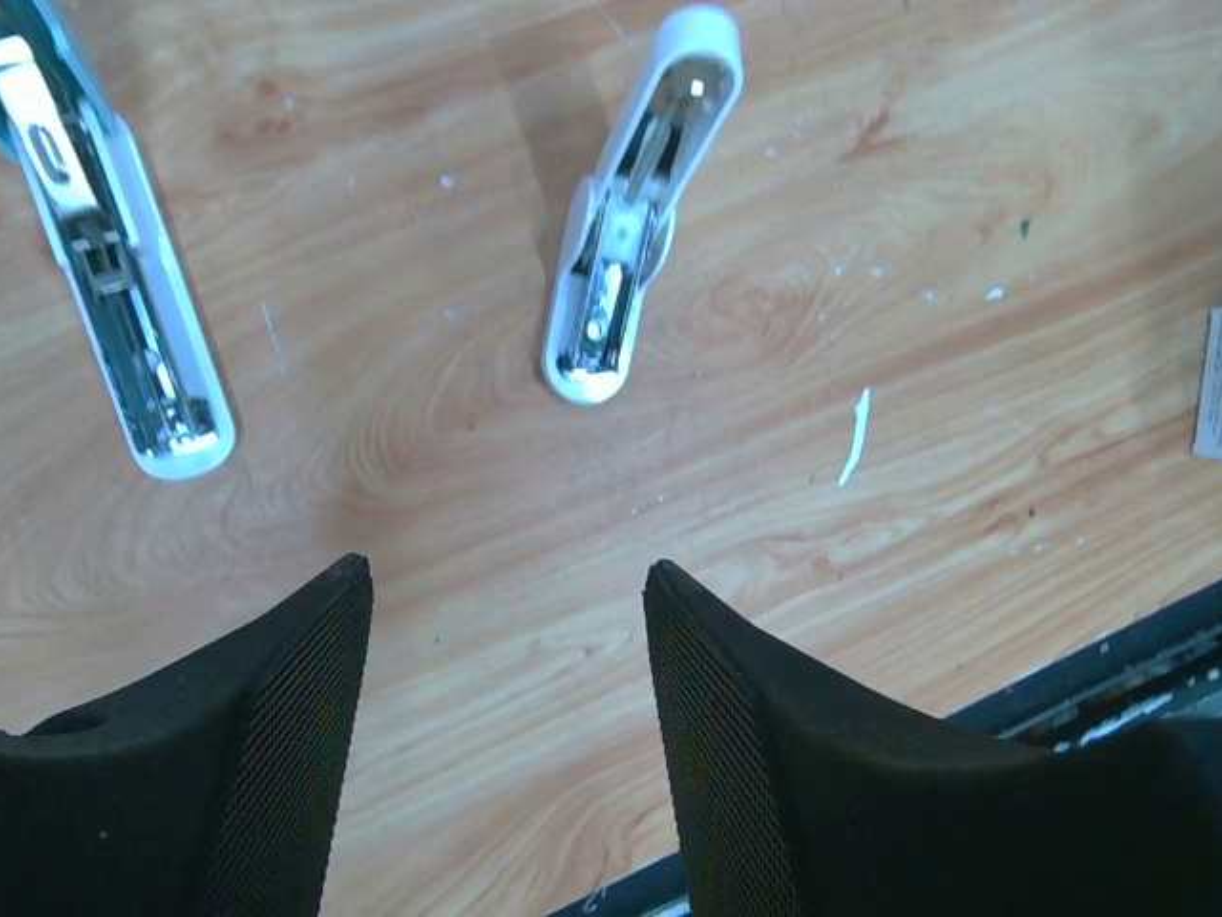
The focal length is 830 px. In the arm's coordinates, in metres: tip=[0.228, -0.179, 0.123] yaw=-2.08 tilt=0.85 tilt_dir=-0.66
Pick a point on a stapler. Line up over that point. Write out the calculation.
Stapler: pixel (688, 85)
Spot straight below the gripper: (449, 509)
Offset right in the picture ~ 0.049 m
Offset up in the picture ~ 0.110 m
Picture right, in the arm's axes = (cos(yaw), sin(yaw)) = (cos(-2.08), sin(-2.08)) = (-0.487, -0.873)
Picture up, in the arm's axes = (-sin(yaw), cos(yaw)) = (0.873, -0.487)
Move = offset right * picture right + offset up * picture up = 0.049 * (-0.487, -0.873) + 0.110 * (0.873, -0.487) = (0.072, -0.096) m
Goal = tip + move = (0.228, -0.179) + (0.072, -0.096) = (0.300, -0.275) m
Length of the move = sqrt(0.072**2 + (-0.096)**2) = 0.120 m
Lined up already (within 0.02 m)? 0.120 >= 0.02, so no
